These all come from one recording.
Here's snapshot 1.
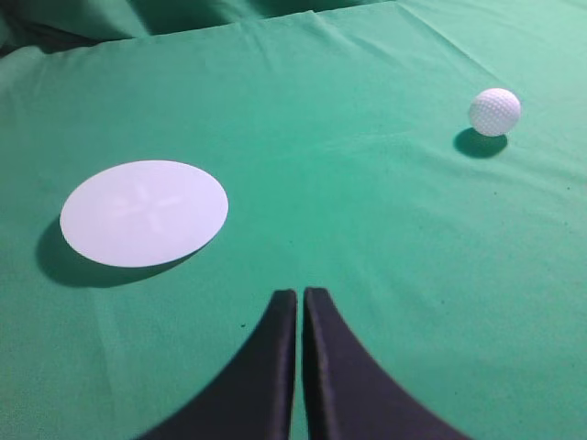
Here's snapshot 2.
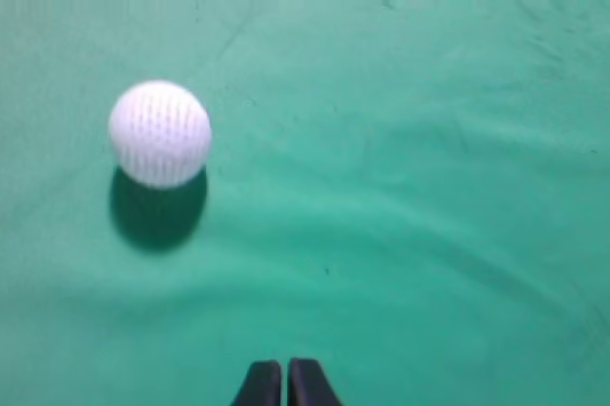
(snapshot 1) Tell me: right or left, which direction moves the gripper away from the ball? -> left
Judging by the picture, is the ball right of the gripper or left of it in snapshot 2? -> left
